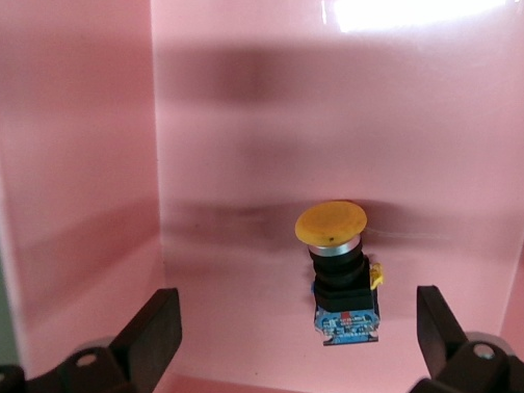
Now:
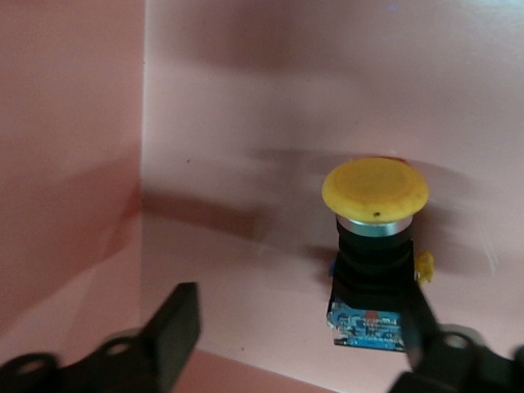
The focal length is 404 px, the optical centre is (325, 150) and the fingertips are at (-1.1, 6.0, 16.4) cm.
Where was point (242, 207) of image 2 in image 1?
[240, 254]
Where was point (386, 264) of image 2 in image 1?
[348, 274]
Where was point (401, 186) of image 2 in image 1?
[347, 217]
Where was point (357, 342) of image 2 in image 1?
[339, 340]
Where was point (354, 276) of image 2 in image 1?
[327, 287]
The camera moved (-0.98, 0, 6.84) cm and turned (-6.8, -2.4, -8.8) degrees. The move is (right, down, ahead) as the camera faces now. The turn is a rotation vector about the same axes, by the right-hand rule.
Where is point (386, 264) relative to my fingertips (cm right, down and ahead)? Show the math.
Match in image 1: (348, 274)
Lens distortion: small
With the camera's turn undone = (348, 274) rotated by (6.8, 2.4, 8.8) degrees = (349, 227)
Disparity in x = 349 - 386 = -37 px
Pixels from centre = 349 - 325 = 24 px
Depth = (focal length · move right - pixels from centre · move ahead) / disparity = (404 · (-0.98) - 24 · 6.84) / (-37) = (-395.92 - 164.16) / (-37) = -560.08 / (-37) = 15.1 cm
Right of the camera = (x - centre x) · depth / focal length = (386 - 325) · 15.1 / 404 = 2.3 cm
Down from the camera = (y - centre y) · depth / focal length = (264 - 150) · 15.1 / 404 = 4.3 cm
From the fingertips = (right, down, depth) - fingertips = (2.3, 4.3, 15.1) - (-1.1, 6.0, 16.4) = (3.4, -1.7, -1.3) cm
Between the fingers? maybe
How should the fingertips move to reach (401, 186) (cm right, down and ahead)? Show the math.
Match in image 1: (347, 217)
Lens distortion: small
With the camera's turn undone = (347, 217) rotated by (6.8, 2.4, 8.8) degrees = (357, 173)
Disparity in x = 357 - 401 = -44 px
Pixels from centre = 357 - 325 = 32 px
Depth = (focal length · move right - pixels from centre · move ahead) / disparity = (404 · (-0.98) - 32 · 6.84) / (-44) = (-395.92 - 218.88) / (-44) = -614.8 / (-44) = 14.0 cm
Right of the camera = (x - centre x) · depth / focal length = (401 - 325) · 14.0 / 404 = 2.6 cm
Down from the camera = (y - centre y) · depth / focal length = (186 - 150) · 14.0 / 404 = 1.2 cm
From the fingertips = (right, down, depth) - fingertips = (2.6, 1.2, 14.0) - (-1.1, 6.0, 16.4) = (3.7, -4.8, -2.4) cm
Between the fingers? no
